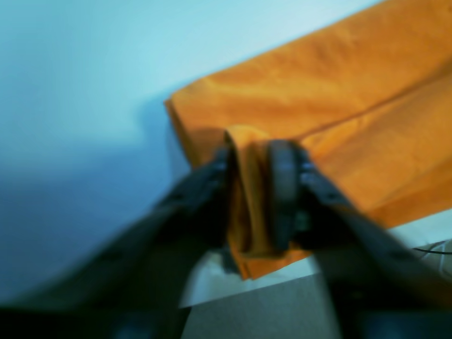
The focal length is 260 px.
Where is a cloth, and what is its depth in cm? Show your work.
Position in the image: (409, 92)
Edge pixels: (347, 18), (418, 218)
Apparent size = √((418 - 347)² + (218 - 18)²) = 212 px
True size ≈ 11.8 cm
Depth = focal length × true size / apparent size = 260 × 11.8 / 212 = 14.5 cm
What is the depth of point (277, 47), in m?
0.137
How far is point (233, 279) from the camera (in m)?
0.174
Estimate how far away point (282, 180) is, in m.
0.093
